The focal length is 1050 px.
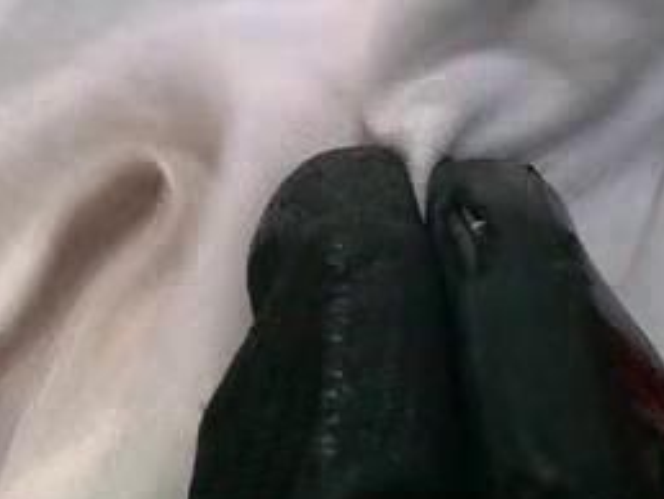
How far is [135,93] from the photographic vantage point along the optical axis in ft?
0.38

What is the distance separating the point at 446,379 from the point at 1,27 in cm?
9.9

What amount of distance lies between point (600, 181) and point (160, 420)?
0.05 metres

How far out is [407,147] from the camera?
9.3 cm

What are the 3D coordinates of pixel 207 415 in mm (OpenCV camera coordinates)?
(-8, 11, 69)

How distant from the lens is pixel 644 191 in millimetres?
110

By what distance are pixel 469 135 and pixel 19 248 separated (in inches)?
2.32

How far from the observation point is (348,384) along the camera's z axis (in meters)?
0.06

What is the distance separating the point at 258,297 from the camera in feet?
0.26

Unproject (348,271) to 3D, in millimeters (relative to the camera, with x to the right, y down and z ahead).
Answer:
(1, 1, 72)

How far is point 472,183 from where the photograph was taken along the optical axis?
8.4 cm

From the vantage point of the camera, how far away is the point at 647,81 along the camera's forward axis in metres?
0.10

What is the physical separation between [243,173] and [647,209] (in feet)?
0.14

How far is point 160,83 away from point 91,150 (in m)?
0.01

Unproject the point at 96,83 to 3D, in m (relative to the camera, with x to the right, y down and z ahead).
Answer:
(-0.028, -0.019, 0.120)

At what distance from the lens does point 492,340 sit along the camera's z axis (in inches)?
2.70

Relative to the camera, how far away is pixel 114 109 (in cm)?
11.7
